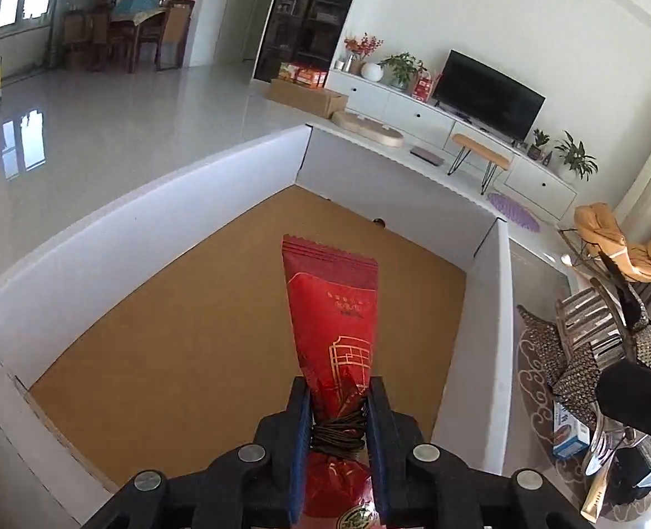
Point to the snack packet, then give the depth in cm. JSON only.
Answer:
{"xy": [329, 360], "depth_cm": 11.9}

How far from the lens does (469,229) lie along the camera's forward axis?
446mm

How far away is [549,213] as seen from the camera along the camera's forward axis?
2513 mm

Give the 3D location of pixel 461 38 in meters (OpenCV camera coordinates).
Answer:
(1.142, -2.000, 2.331)

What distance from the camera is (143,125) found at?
2.071 meters

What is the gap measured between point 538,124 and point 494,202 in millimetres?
911

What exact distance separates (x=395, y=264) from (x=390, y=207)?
9.2 cm

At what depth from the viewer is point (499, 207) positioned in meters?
2.327

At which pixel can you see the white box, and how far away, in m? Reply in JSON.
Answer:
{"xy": [490, 360], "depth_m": 0.226}

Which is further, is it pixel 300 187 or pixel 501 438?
pixel 300 187

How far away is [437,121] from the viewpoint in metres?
2.621

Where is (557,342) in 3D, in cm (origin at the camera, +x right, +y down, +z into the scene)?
(35.3, 11.0, 42.6)

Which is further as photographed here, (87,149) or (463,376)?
(87,149)

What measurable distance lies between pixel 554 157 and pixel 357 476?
3.197 m

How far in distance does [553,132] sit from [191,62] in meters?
4.113

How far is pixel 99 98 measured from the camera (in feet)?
8.011

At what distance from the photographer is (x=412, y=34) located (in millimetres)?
2501

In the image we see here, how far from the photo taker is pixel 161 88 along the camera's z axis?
2.839 m
